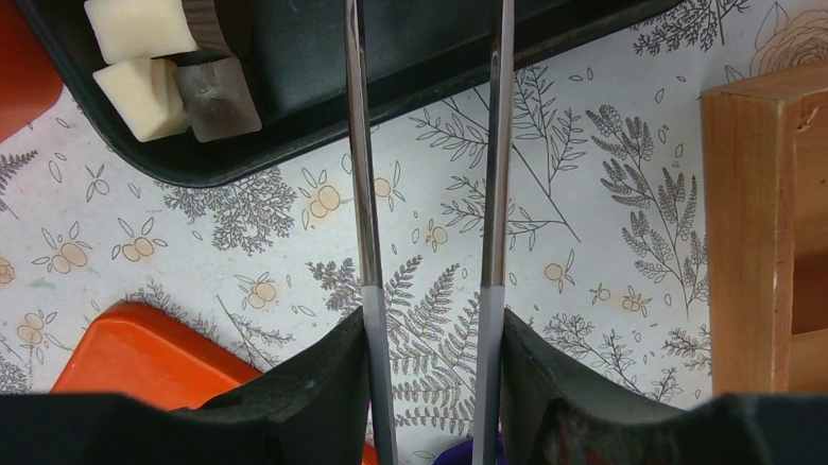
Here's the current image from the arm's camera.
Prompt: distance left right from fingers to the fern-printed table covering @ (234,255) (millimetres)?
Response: left 96

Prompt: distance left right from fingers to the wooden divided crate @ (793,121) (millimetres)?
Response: right 110

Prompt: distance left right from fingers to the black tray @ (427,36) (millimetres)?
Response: left 3

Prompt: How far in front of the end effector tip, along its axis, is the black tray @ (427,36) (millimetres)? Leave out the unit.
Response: 98

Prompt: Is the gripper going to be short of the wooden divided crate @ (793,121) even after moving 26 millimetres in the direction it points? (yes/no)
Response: yes

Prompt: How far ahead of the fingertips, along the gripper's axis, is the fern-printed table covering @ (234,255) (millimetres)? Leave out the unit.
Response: 60

